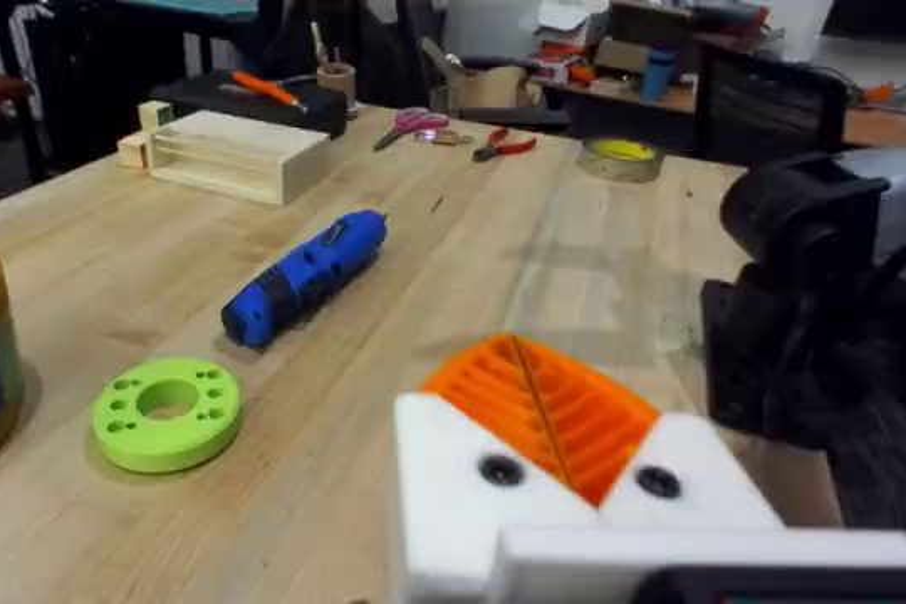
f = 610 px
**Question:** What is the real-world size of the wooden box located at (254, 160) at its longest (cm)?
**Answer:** Maybe 20.7 cm.

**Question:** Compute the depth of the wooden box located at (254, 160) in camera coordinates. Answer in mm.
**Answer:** Looks like 670 mm.

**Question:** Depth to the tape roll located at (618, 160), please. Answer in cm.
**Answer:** 78.2 cm from the camera.

